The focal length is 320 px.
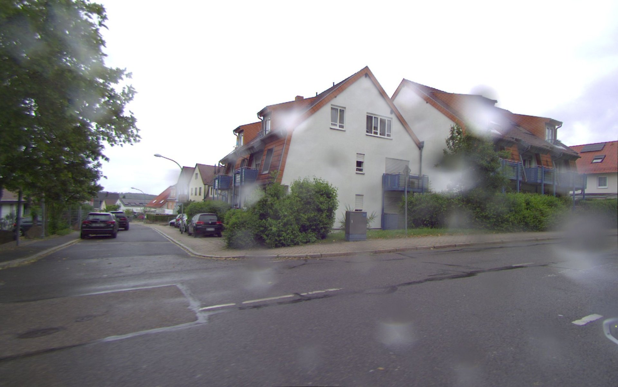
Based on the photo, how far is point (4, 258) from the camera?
846cm

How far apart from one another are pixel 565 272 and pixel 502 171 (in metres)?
11.7

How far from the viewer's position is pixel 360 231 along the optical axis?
12274mm

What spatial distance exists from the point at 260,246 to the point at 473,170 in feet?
42.9

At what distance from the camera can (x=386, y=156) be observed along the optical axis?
2350 cm

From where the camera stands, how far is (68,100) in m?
6.90

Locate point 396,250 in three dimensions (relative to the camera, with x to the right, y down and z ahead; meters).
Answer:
(2.73, 1.69, 10.23)

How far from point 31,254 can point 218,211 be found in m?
14.1

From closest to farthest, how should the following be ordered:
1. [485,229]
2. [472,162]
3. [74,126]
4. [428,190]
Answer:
[74,126], [485,229], [472,162], [428,190]

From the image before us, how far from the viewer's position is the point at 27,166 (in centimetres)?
1214

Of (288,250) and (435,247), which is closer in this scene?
(288,250)

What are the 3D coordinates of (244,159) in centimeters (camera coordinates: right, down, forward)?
(-553, -285, 2603)

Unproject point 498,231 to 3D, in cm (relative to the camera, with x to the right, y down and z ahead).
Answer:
(943, 171, 1600)

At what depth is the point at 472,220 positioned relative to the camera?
1732cm

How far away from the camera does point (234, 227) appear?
1185 centimetres

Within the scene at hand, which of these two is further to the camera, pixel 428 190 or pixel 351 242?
pixel 428 190

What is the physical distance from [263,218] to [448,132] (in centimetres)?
1673

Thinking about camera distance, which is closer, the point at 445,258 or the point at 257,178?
the point at 445,258

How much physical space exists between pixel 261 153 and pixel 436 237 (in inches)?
534

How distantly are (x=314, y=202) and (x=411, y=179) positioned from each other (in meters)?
12.5

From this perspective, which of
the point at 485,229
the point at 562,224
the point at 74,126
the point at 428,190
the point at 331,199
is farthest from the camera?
the point at 428,190

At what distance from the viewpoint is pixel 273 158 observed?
20.1 metres

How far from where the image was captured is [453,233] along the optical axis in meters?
14.3
